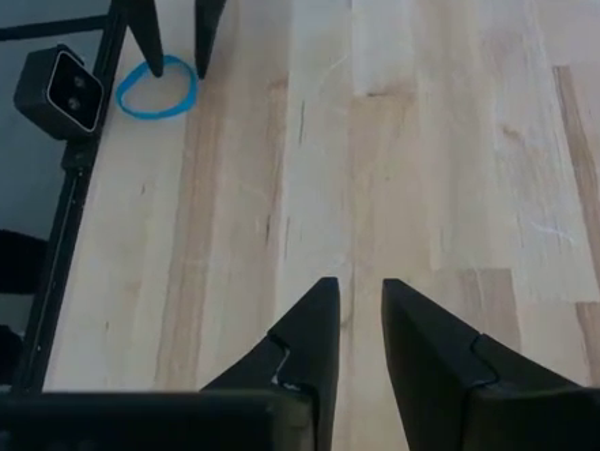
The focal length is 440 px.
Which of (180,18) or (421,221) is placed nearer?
(421,221)

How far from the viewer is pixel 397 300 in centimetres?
9.0

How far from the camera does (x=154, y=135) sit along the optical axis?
0.323 m

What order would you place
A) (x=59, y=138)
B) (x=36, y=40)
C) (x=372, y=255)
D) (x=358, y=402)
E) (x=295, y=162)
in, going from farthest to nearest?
(x=36, y=40) → (x=59, y=138) → (x=295, y=162) → (x=372, y=255) → (x=358, y=402)

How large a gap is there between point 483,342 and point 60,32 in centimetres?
196.5

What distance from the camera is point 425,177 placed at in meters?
0.269

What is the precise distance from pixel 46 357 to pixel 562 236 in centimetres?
31.2

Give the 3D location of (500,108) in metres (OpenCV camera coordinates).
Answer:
(0.128, -0.075, 0.275)

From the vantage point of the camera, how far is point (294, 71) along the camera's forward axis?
32.0cm

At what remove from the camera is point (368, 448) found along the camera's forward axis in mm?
221

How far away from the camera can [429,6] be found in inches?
12.50

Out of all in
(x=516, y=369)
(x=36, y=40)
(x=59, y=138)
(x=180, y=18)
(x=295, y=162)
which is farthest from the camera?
(x=36, y=40)

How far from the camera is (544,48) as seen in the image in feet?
0.934

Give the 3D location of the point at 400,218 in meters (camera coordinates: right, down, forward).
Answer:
(0.061, -0.004, 0.262)

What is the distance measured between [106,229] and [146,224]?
0.092 feet

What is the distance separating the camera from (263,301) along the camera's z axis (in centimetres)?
26.2

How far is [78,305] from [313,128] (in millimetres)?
188

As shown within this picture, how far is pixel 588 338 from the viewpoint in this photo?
0.217 metres

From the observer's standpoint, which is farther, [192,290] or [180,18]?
[180,18]

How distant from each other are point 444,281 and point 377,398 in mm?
73

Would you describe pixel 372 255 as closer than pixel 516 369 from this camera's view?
No

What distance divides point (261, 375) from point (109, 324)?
243mm

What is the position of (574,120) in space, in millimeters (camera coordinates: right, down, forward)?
(170, -65, 262)
